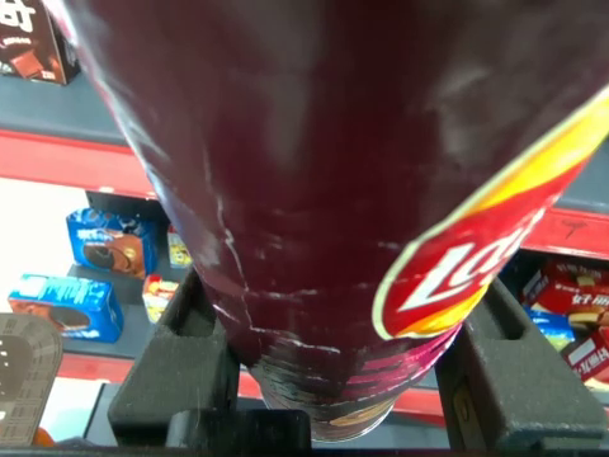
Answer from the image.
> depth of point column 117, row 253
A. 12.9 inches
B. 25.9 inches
B
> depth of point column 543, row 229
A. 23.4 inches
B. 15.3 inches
B
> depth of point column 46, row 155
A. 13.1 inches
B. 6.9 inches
A
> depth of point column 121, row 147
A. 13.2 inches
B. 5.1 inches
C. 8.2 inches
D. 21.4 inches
A
